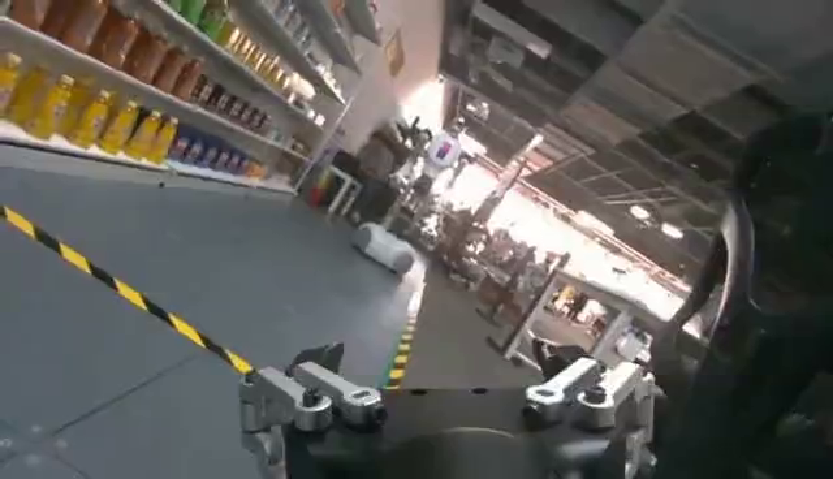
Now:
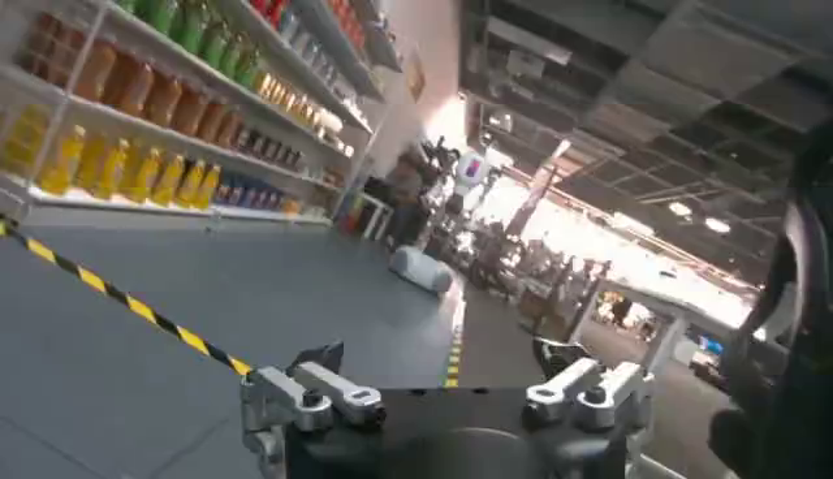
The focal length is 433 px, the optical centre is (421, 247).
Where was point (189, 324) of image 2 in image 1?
[128, 279]
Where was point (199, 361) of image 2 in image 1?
[135, 316]
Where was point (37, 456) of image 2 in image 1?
out of view
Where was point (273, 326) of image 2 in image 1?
[221, 288]
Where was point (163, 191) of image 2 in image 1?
[112, 139]
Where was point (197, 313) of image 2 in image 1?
[138, 268]
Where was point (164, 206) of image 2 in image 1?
[113, 154]
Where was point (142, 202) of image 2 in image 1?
[87, 147]
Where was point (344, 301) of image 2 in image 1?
[299, 271]
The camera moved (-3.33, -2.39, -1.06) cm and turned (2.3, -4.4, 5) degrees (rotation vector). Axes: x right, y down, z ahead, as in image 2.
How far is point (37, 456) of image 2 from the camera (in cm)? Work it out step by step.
Match in image 1: out of view, so can't triangulate
Depth ≈ 68.9 cm
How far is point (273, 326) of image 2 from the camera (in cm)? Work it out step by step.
Match in image 1: (221, 288)
Lens distortion: small
With the camera's turn undone = (221, 288) rotated by (-2.3, 4.4, -5) degrees = (264, 319)
Shift in x = 264 − 273 = -9 px, too small to triangulate
Depth ≈ 162.7 cm
